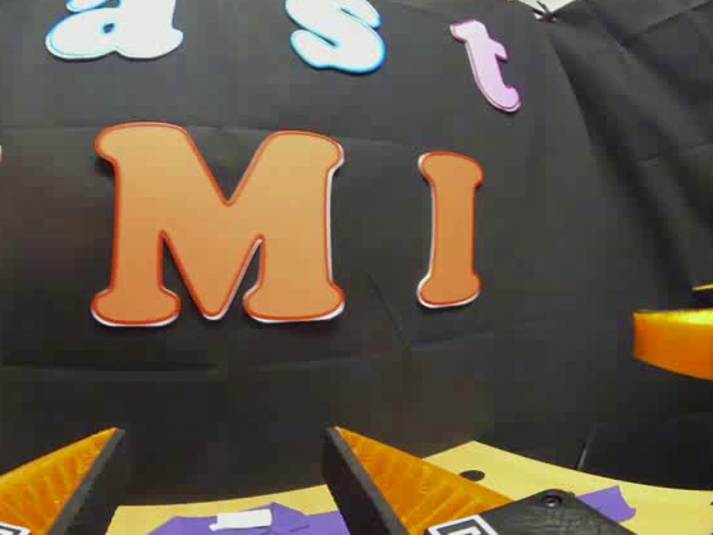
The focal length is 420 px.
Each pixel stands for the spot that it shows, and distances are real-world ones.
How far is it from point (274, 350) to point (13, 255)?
18.58 inches

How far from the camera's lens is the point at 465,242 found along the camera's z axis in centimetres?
83.0

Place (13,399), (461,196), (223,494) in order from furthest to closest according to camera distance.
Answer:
1. (461,196)
2. (223,494)
3. (13,399)

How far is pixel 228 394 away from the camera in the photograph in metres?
0.637

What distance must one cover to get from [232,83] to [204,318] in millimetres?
467

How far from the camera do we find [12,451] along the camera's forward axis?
0.466 meters

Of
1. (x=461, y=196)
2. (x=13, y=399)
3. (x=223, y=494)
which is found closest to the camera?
(x=13, y=399)

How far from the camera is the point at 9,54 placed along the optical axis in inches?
17.91

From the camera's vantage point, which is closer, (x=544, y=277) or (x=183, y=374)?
(x=183, y=374)

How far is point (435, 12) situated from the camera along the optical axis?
2.790 feet

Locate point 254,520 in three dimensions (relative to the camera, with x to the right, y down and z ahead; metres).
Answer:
(-0.128, 0.475, 0.543)

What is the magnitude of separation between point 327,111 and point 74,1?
0.585 metres

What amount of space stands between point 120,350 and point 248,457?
0.323 m

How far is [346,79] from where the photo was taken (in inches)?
28.59

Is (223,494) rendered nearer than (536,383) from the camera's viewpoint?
Yes

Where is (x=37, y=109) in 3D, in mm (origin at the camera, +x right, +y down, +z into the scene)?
(-516, -315, 488)

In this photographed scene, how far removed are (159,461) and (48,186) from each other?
57.8 centimetres

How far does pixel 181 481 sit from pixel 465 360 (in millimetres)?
622

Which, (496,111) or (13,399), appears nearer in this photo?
(13,399)

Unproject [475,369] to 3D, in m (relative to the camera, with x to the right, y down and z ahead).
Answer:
(0.272, 0.245, 0.852)

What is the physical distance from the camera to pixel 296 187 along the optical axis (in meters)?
0.660

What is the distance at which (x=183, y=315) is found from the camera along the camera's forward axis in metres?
0.601

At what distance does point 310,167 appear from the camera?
2.205 ft
